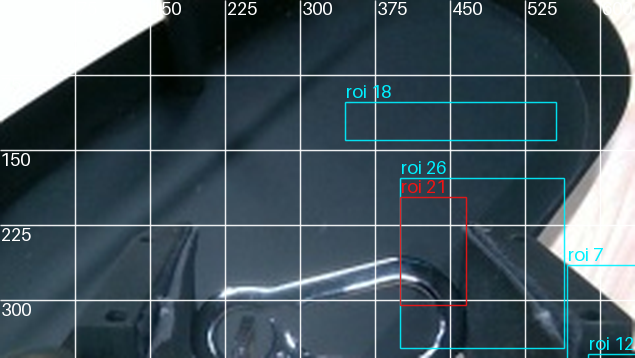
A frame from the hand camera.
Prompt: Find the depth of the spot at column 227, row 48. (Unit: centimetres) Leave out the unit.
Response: 25.7

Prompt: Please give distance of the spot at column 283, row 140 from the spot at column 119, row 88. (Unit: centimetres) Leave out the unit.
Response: 6.7

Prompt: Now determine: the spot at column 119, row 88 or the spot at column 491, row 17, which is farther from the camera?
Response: spot at column 491, row 17

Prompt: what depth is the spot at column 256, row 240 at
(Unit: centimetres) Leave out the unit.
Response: 20.0

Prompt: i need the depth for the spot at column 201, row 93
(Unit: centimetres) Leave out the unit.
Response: 23.9

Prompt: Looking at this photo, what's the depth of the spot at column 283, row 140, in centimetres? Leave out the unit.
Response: 22.9

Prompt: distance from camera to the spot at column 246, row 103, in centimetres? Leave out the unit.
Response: 23.9

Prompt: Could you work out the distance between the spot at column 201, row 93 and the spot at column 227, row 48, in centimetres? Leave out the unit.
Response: 3.0

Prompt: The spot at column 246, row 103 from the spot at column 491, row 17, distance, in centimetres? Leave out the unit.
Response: 13.4

